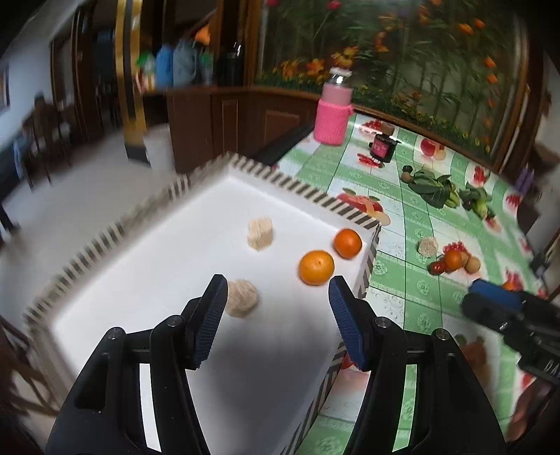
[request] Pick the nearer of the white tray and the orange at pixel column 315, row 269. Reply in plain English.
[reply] I'd say the white tray.
